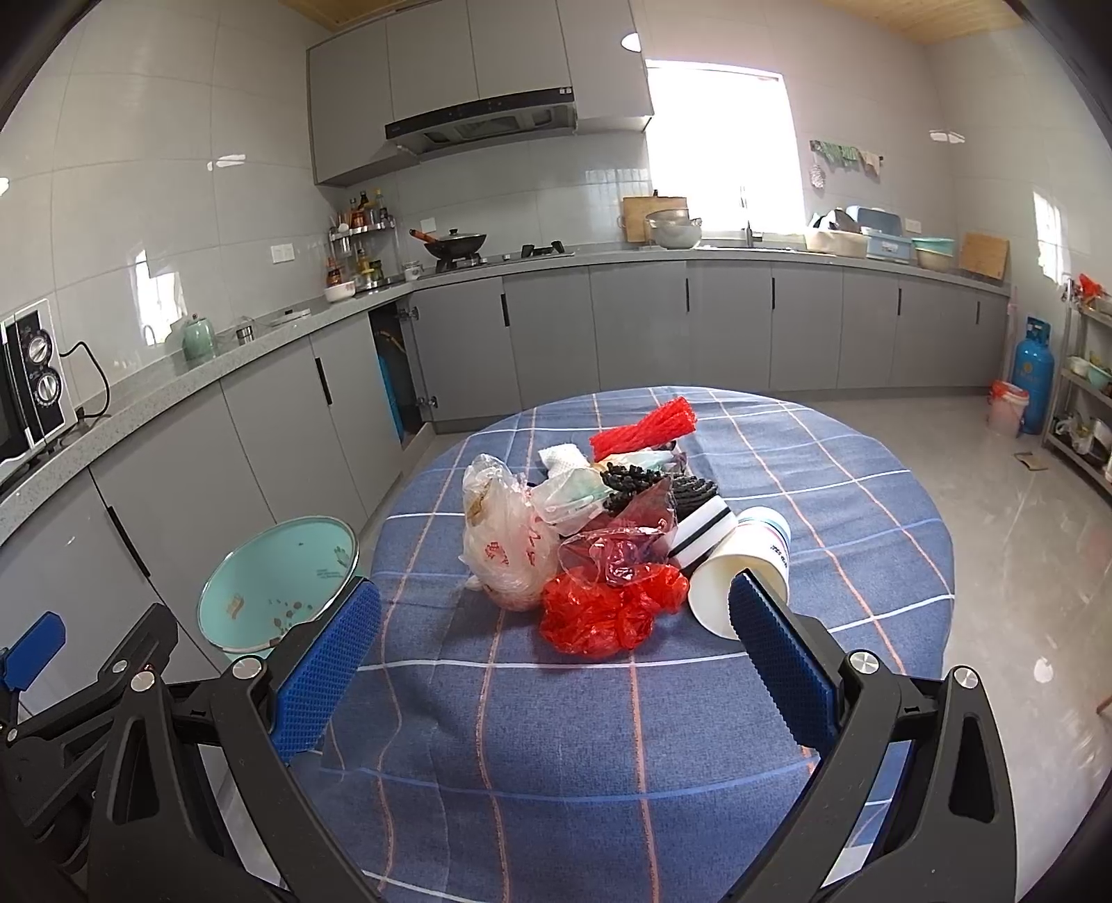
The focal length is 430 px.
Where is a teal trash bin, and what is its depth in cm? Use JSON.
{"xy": [291, 572], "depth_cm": 48.2}
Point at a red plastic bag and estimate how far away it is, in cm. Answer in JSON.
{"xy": [673, 418], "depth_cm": 39.9}
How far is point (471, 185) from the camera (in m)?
2.003
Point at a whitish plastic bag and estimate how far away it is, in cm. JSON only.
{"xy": [511, 547], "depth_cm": 26.5}
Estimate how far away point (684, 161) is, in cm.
188.3
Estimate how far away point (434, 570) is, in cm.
34.6
